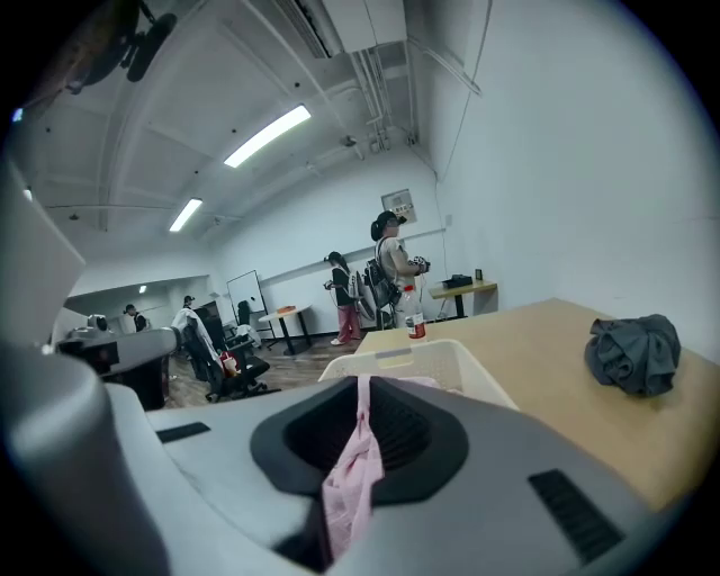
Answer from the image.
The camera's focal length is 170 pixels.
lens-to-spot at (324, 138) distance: 2.12 meters
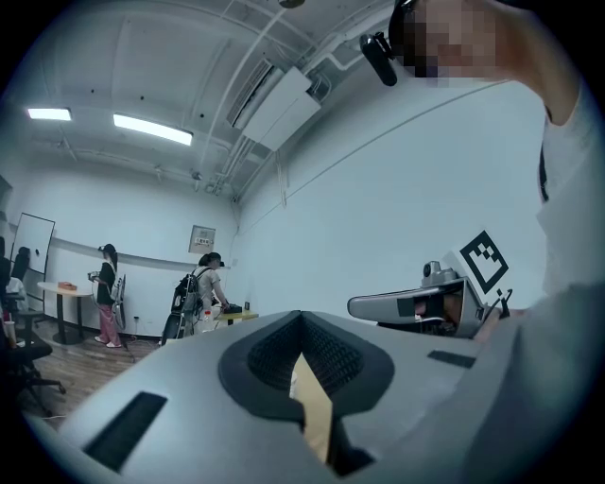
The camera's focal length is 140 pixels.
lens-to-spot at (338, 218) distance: 1.13 meters
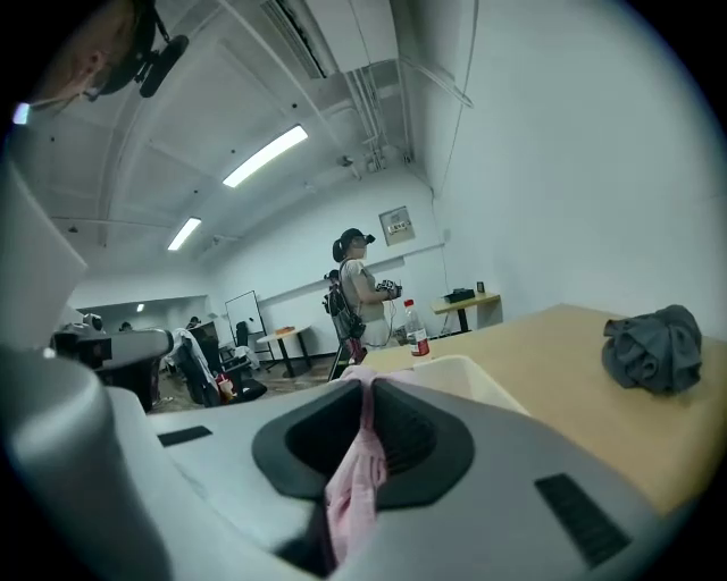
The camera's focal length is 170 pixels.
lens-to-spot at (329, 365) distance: 2.86 meters
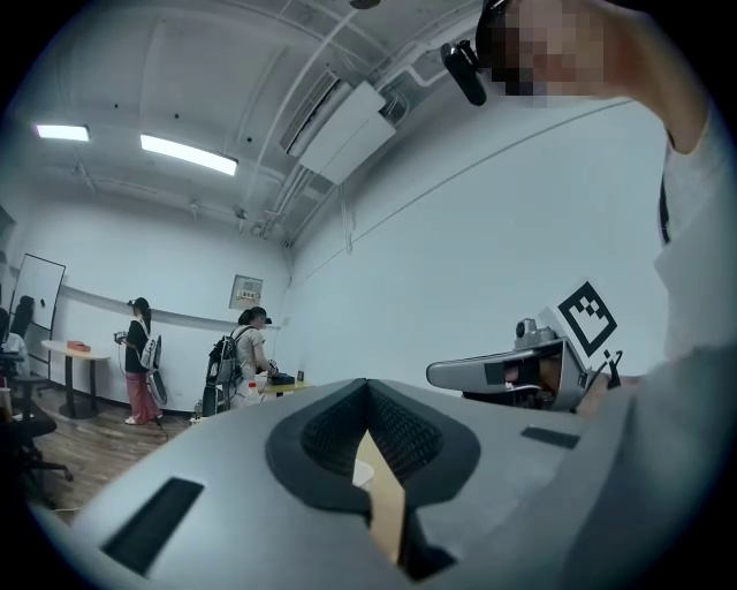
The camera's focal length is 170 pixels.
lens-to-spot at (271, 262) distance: 2.90 meters
